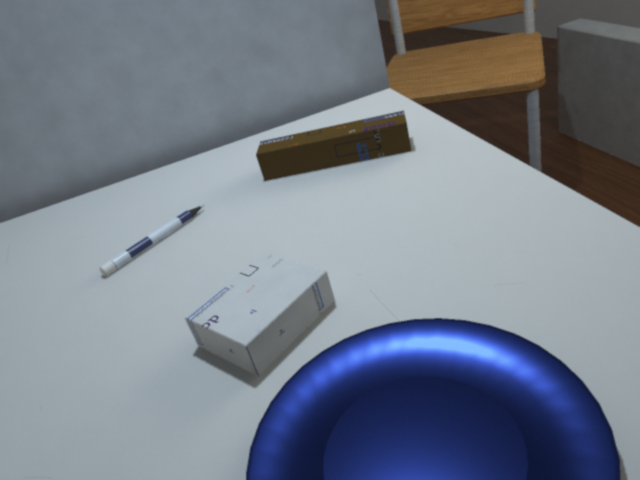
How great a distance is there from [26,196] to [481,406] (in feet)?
2.503

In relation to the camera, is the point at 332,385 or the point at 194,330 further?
the point at 194,330

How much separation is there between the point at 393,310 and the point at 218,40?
55.9 centimetres

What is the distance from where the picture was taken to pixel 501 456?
1.049 ft

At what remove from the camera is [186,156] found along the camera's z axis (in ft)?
2.940

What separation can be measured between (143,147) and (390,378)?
2.064 feet

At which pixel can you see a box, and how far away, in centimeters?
(261, 311), 44.0 centimeters

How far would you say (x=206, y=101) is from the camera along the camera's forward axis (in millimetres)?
866

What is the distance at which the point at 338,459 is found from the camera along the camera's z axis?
344 mm

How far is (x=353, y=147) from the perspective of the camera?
0.693m

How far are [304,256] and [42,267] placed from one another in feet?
1.118

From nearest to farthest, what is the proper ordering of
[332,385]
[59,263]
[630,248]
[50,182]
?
[332,385] < [630,248] < [59,263] < [50,182]

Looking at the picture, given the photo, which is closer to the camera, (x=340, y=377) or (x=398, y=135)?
(x=340, y=377)

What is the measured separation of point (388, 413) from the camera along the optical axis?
0.364 metres

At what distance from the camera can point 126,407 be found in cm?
43.4

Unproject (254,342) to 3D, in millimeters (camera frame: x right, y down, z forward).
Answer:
(-49, 76, 416)

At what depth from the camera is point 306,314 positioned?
0.456 metres

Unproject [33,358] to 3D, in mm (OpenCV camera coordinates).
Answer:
(-266, 110, 519)
